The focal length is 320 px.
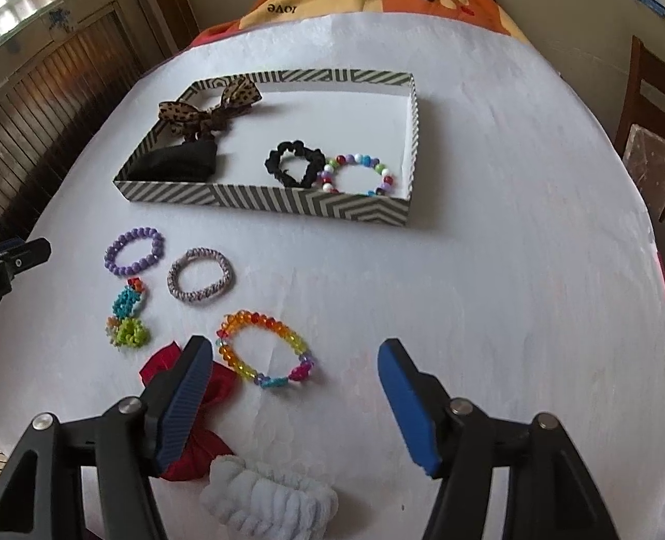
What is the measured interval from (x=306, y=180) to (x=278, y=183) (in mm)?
33

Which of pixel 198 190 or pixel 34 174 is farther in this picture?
pixel 34 174

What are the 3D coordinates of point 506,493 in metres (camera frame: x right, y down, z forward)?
(0.129, 0.156, 0.157)

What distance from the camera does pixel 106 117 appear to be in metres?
0.53

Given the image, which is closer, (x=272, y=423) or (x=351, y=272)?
(x=272, y=423)

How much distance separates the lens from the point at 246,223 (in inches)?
11.21

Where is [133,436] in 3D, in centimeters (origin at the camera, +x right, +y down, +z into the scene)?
(-4.8, 4.2, 5.9)

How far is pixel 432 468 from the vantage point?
0.218ft

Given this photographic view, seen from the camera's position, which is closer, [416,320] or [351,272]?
[416,320]

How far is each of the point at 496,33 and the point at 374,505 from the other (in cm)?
63.6

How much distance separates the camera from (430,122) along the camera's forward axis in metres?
0.34

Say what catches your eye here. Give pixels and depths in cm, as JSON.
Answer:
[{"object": "striped tray", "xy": [306, 207], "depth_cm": 27.1}]

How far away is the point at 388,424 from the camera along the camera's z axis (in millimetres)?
194

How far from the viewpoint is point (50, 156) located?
16.02 inches

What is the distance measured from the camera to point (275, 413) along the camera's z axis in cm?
20.3

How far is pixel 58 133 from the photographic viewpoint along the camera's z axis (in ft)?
1.35

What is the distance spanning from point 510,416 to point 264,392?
0.595 feet

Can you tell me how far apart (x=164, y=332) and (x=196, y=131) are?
0.25 metres
